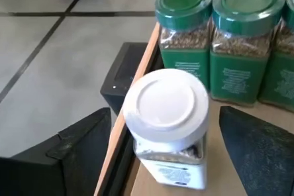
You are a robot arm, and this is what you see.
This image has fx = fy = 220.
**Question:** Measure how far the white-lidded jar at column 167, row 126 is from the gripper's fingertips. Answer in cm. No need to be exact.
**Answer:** 1 centimeter

